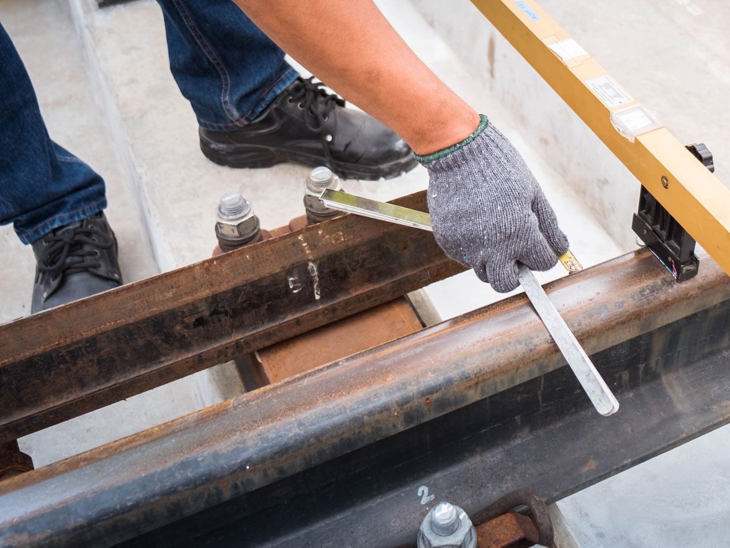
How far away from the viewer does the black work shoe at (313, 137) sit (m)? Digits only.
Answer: 1.479
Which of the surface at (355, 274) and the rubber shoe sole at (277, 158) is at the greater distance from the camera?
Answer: rubber shoe sole at (277, 158)
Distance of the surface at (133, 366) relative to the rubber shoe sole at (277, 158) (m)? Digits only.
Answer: 0.518
